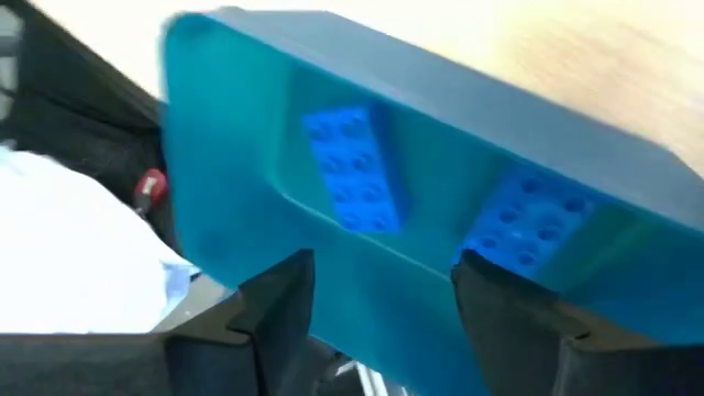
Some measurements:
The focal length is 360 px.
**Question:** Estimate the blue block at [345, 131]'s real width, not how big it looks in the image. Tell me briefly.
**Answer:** 34 millimetres or so.

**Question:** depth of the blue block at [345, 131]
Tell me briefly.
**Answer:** 156 millimetres or so.

